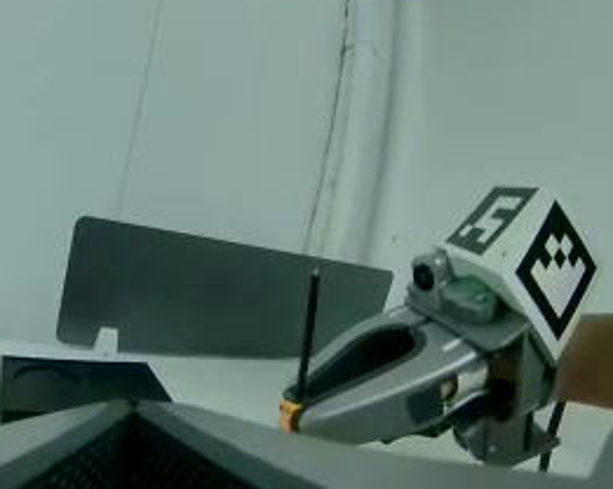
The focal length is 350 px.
The estimated depth of the spot at (165, 146) from the camera is 66.9 cm.
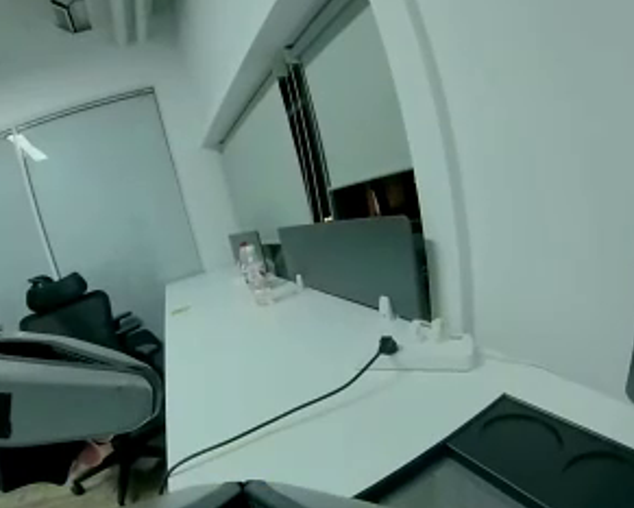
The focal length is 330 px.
The estimated depth of the spot at (18, 424) from the camera is 7.9 cm.
